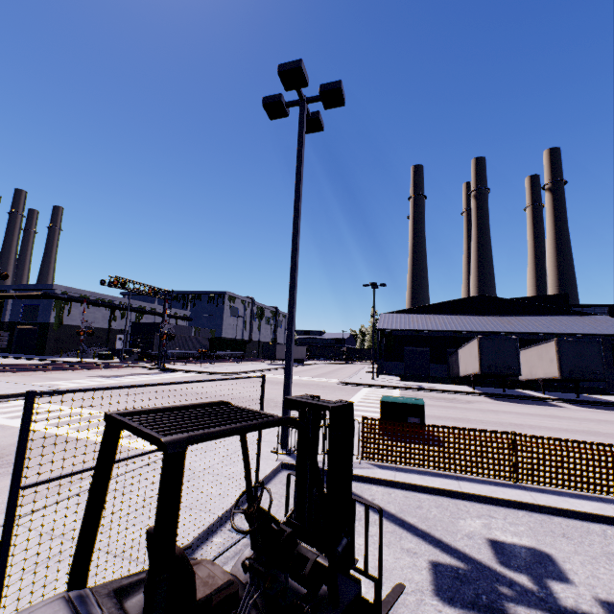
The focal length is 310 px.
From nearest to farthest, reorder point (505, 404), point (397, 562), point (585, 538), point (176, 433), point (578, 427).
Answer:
point (176, 433) → point (397, 562) → point (585, 538) → point (578, 427) → point (505, 404)

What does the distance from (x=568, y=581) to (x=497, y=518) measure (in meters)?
1.46

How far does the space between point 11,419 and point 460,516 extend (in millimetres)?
13797

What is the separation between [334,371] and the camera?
45500 mm

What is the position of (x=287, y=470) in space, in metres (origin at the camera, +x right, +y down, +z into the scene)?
(-0.44, 3.68, 6.91)

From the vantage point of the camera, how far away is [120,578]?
207cm

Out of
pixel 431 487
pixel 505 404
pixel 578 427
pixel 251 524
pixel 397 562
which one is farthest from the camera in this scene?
pixel 505 404

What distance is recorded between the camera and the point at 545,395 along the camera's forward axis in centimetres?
2391

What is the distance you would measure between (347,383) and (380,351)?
14046 millimetres

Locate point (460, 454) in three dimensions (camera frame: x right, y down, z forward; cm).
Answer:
(339, 327, 681)

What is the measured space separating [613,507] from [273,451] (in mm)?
6668

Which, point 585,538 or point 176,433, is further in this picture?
point 585,538

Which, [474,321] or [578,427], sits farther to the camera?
[474,321]

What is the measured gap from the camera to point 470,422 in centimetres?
1370

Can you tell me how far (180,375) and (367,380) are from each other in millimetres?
17837

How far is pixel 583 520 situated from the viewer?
17.5ft

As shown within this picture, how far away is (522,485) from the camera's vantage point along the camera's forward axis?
632 cm

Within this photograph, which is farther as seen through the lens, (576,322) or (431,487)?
(576,322)

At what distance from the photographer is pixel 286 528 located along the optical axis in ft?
8.40

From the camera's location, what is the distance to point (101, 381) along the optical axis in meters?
21.8

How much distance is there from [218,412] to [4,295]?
64371mm

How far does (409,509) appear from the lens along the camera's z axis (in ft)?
17.7

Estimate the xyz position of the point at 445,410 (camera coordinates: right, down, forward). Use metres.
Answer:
(7.53, 5.60, 16.67)
